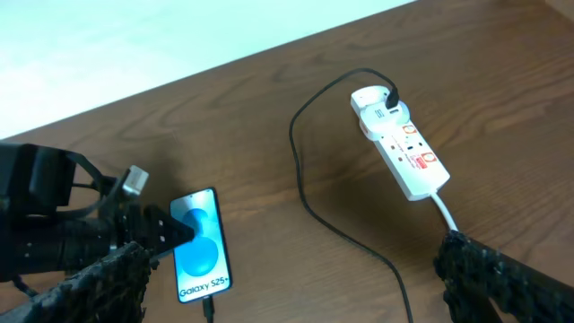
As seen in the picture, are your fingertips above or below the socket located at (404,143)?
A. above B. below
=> B
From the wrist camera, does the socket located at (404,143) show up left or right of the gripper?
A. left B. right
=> B
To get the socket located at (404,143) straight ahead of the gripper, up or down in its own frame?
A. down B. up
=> A
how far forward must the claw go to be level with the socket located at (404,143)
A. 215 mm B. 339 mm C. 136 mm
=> B
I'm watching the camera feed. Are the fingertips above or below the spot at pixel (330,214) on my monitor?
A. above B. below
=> B
